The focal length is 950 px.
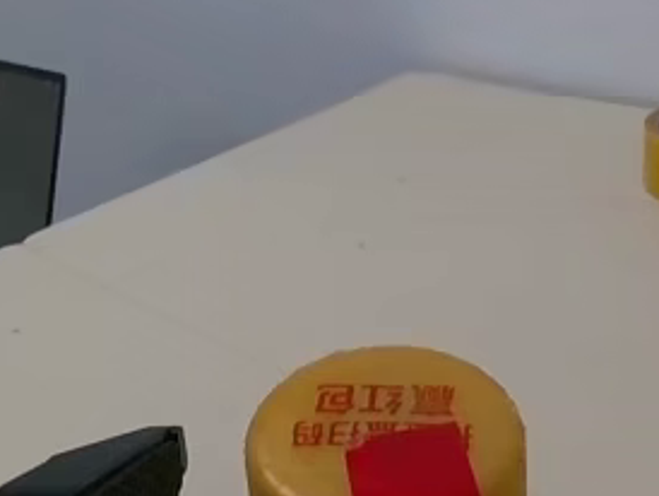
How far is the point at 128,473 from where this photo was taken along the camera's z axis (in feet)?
0.280

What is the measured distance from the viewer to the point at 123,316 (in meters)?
0.572

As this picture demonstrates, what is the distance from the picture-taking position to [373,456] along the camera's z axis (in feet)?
0.270

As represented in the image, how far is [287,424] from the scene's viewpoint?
87 millimetres

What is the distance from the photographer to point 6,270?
0.677m

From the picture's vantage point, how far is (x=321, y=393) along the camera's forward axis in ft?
0.298
